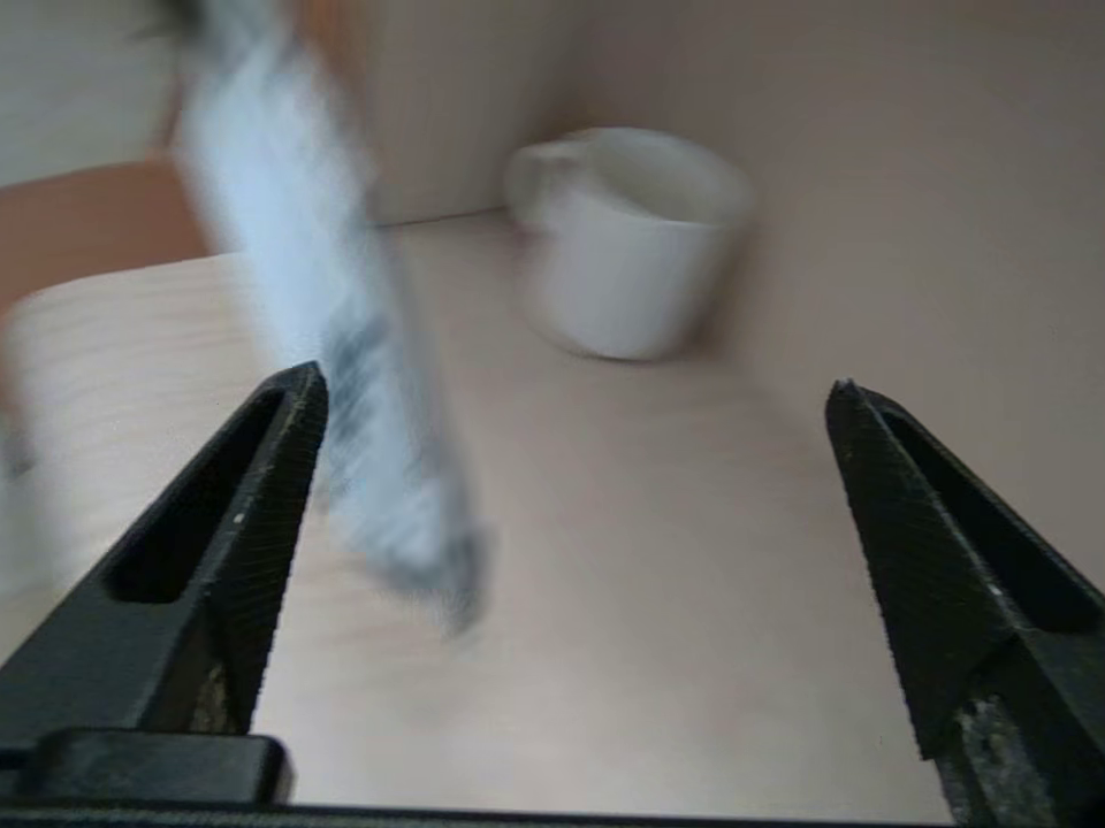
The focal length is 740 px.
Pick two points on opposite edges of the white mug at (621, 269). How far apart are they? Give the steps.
True size ~ 12.4 cm
Endpoints: (611, 358), (637, 129)
Size in pixels = sqrt((637 - 611)**2 + (358 - 129)**2) = 230 px
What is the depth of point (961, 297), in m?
0.311
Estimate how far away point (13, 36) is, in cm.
203.3
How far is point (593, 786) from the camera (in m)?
0.254
